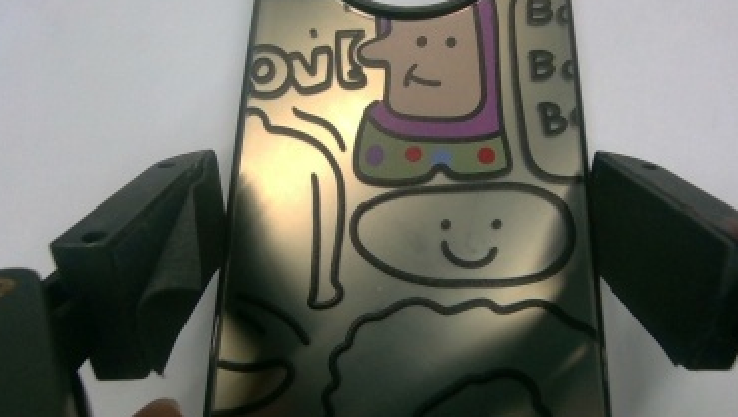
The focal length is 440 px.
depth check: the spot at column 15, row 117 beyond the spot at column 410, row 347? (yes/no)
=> yes
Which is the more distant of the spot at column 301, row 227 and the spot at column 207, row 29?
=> the spot at column 207, row 29
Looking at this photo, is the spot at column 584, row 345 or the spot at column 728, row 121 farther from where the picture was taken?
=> the spot at column 728, row 121
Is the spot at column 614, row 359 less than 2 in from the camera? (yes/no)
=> no
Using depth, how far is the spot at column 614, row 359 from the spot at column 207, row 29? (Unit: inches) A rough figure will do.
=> 5 in
